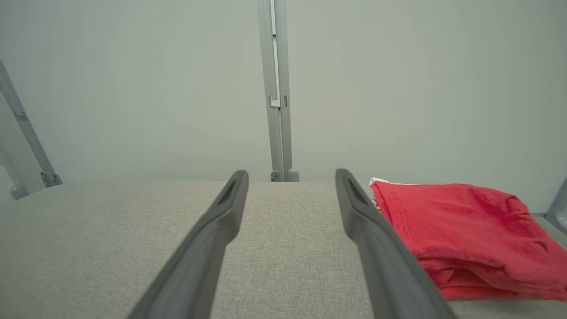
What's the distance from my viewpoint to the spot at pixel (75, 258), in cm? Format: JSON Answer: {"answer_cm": 29}
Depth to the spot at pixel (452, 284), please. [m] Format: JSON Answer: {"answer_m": 0.21}
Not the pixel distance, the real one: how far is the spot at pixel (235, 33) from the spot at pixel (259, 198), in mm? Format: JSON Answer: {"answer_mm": 485}
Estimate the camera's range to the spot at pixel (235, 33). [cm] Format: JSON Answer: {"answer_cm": 61}
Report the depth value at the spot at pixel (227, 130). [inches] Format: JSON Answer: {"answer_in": 28}
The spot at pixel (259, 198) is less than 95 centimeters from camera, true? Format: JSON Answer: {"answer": true}
